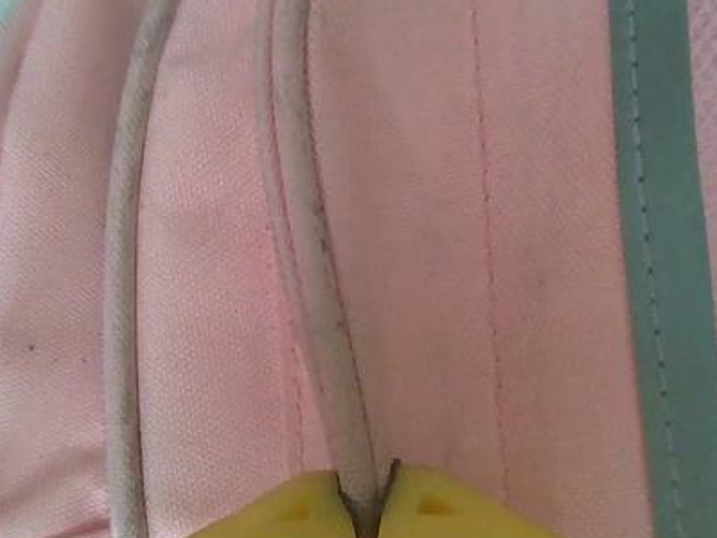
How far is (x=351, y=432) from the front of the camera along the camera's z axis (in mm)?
97

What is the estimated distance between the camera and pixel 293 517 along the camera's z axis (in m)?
0.078

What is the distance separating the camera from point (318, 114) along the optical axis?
0.342ft

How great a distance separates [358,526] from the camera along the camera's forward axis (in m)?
0.076

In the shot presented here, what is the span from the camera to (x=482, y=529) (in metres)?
0.073

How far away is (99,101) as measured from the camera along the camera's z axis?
0.121 meters

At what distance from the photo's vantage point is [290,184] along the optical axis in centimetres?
10.1

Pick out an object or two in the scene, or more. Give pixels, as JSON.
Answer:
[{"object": "student bag", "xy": [496, 173]}]

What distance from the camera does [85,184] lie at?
120mm
